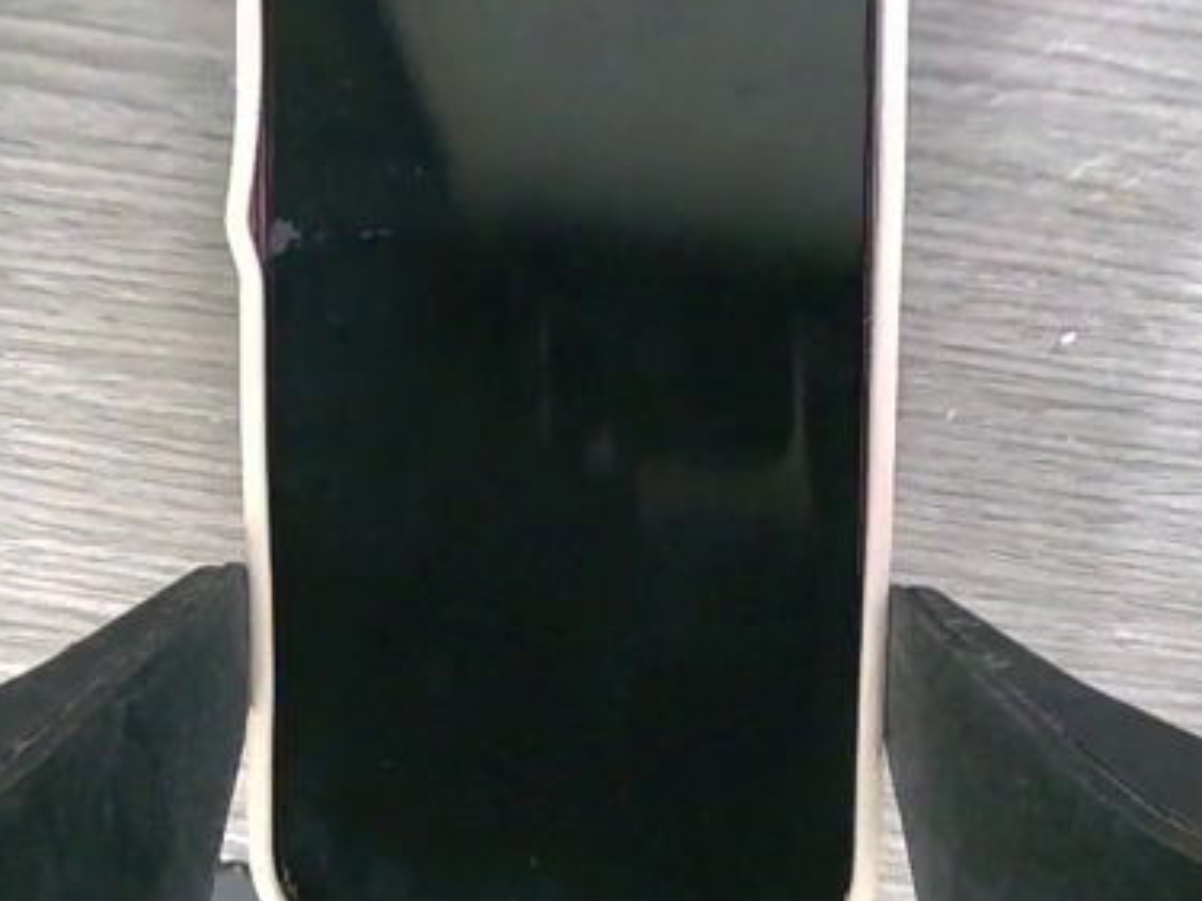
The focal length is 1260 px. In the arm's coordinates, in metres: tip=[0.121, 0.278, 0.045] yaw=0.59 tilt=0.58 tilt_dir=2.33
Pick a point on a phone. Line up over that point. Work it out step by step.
Phone: at (570, 71)
Going straight down, the gripper lands at: (566, 611)
Offset right in the picture ~ -0.002 m
Offset up in the picture ~ 0.062 m
Picture right, in the arm's axes = (cos(yaw), sin(yaw)) = (cos(0.59), sin(0.59)) = (0.831, 0.556)
Picture up, in the arm's axes = (-sin(yaw), cos(yaw)) = (-0.556, 0.831)
Move = offset right * picture right + offset up * picture up = -0.002 * (0.831, 0.556) + 0.062 * (-0.556, 0.831) = (-0.036, 0.050) m
New position = tip + move = (0.121, 0.278) + (-0.036, 0.050) = (0.085, 0.328) m
Distance to move = sqrt((-0.036)**2 + 0.050**2) = 0.062 m
Lined up already (within 0.02 m)? 0.062 >= 0.02, so no
